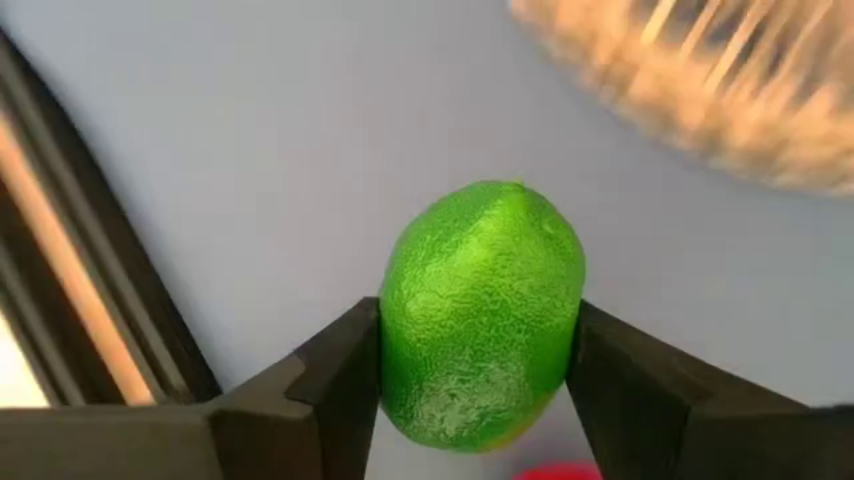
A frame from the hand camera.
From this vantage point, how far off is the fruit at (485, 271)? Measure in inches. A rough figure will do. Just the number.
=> 3
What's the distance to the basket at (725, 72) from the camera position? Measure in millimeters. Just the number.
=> 189
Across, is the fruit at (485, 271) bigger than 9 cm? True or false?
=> False
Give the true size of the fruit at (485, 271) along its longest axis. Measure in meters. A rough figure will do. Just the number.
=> 0.06
